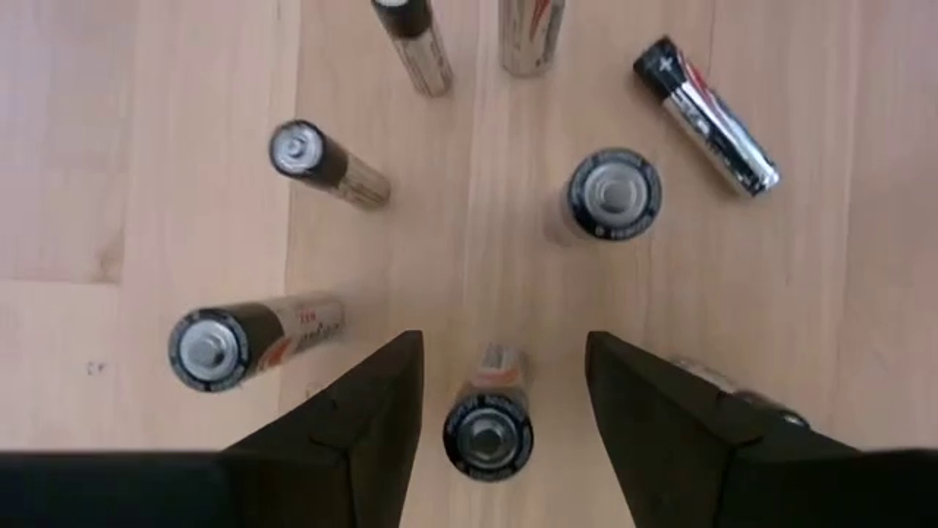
how far forward along the tool axis is the silver battery at column 532, row 53 relative to the finger tips
(Unit: cm) Format: JSON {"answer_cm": 2.3}
how far forward along the tool axis is the thin battery at column 421, row 30 relative to the finger tips
(Unit: cm) Format: JSON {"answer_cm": 0.5}
Within 3 cm, is the end effector aimed at the silver battery at column 532, row 53? Format: JSON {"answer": false}
gripper axis vs the thin battery at column 421, row 30: inside 5 cm? Format: JSON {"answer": false}
